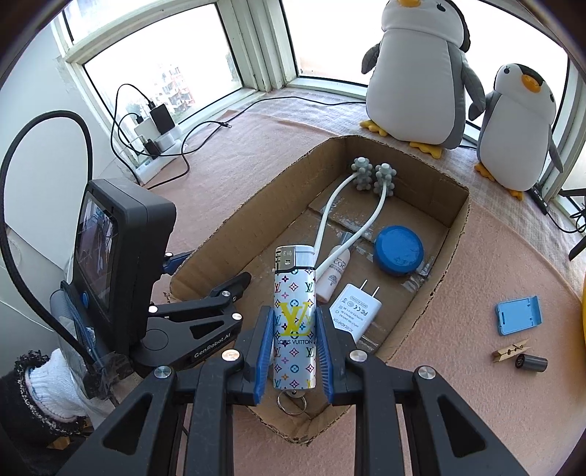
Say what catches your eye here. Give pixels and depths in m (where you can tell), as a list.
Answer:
- black cylinder [530,362]
- white patterned lighter [295,314]: 0.109 m
- cardboard box [454,234]
- clothespin [511,351]
- blue phone stand [518,314]

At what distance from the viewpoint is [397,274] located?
0.630 feet

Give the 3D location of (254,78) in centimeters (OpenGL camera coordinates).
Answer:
(-10.9, 49.0, -48.3)

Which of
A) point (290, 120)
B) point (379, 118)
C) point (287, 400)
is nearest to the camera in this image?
point (287, 400)

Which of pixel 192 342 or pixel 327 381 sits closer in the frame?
pixel 327 381

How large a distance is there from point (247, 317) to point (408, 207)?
0.215 meters

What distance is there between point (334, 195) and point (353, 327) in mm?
132

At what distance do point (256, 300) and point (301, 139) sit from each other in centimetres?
27.7

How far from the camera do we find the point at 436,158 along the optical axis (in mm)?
281

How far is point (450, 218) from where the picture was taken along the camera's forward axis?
20.3 cm

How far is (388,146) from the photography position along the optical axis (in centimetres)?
20.9

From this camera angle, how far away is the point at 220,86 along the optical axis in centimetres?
46.8

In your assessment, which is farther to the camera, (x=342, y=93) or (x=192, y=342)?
(x=342, y=93)

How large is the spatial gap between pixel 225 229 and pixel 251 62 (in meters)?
0.554

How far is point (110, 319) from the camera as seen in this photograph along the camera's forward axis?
0.253ft

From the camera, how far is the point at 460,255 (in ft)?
0.661

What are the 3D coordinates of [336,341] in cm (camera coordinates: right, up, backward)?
(1.7, -3.5, -8.6)

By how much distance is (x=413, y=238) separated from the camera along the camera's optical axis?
7.72 inches
